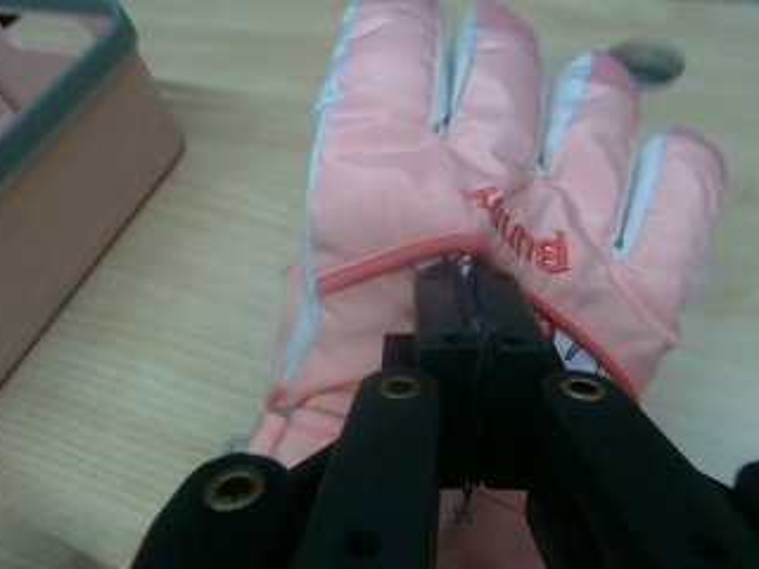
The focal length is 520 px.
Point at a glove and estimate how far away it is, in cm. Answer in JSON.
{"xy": [461, 169], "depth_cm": 12.7}
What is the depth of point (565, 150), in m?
0.15
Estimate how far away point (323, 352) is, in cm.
12.4
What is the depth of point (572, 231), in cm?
13.5
